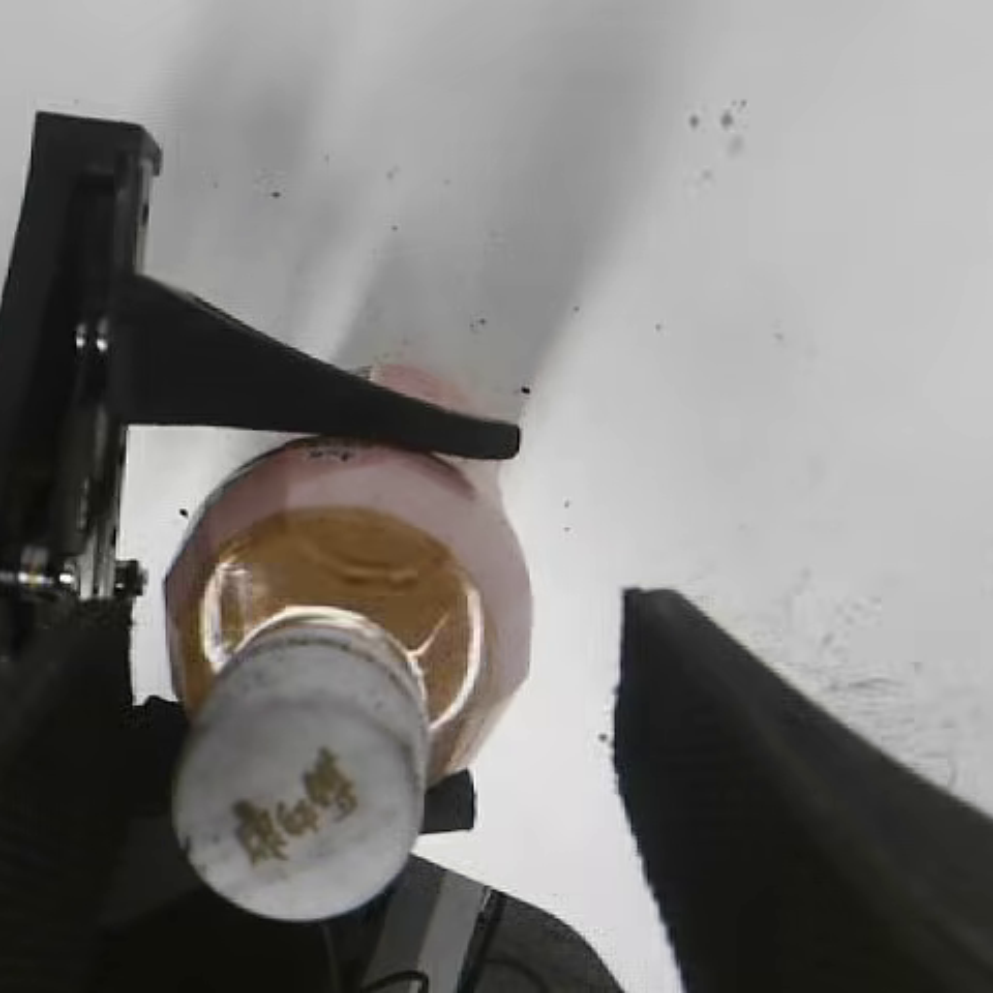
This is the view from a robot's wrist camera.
> From the jaws, how far left or right is the cap at column 305, row 774 in cm? No need to be exact.
Left: 1 cm
> What up/down adjustment of the end effector, in its own frame, centers it on the cap at column 305, row 774 in cm? No need to be exact.
Down: 1 cm
